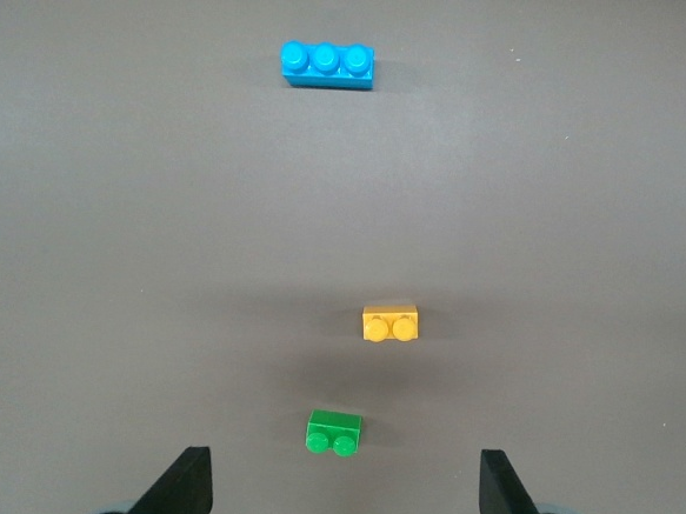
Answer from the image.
end effector lateral offset to the yellow block seen at (385, 322): Right: 0.019m.
the yellow block seen at (385, 322) approach depth from the fingertips: 0.352m.
